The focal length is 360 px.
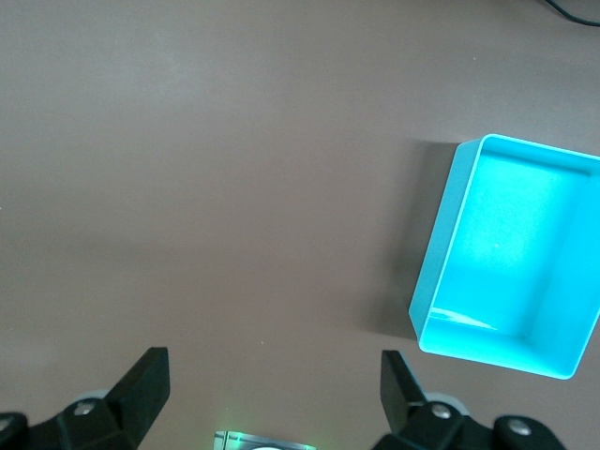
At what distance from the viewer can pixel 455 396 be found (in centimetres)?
65.9

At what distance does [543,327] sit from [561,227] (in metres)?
0.167

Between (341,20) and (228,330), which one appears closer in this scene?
(341,20)

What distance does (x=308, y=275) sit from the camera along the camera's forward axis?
617 mm

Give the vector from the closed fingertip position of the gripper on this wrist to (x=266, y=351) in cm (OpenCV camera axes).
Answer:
(-5.3, 16.3, 48.4)

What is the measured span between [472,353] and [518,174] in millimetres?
290

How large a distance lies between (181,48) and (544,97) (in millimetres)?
561

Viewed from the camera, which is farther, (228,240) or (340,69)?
(228,240)

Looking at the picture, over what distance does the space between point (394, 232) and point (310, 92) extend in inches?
10.24

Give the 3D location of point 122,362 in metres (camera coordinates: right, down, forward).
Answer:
(-0.329, 0.248, 0.658)

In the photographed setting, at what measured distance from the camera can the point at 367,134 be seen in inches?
22.41

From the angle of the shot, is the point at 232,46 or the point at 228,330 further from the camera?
the point at 228,330

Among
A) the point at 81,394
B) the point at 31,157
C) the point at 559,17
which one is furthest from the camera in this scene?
the point at 81,394

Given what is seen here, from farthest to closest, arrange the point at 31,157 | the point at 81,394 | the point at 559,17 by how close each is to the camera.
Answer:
the point at 81,394, the point at 31,157, the point at 559,17

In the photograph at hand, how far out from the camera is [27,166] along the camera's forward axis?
1.931 feet

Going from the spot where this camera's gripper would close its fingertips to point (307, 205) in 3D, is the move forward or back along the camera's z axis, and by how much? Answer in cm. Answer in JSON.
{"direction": "forward", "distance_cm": 43.0}

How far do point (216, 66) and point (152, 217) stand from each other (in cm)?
26.3

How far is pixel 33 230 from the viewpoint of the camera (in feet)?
2.002

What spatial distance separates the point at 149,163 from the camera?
0.584 metres

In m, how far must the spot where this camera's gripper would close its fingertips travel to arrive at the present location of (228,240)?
0.459

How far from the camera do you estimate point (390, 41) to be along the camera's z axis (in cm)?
54.1

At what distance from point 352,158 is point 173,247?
330mm

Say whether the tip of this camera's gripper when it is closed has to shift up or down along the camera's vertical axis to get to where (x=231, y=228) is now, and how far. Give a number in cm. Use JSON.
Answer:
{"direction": "up", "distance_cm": 5.7}

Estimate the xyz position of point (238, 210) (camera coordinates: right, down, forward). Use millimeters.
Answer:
(-105, -26, 597)

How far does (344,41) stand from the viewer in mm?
542

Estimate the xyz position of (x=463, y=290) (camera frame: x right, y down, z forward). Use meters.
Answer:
(0.274, 0.108, 0.613)

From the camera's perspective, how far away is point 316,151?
576 millimetres
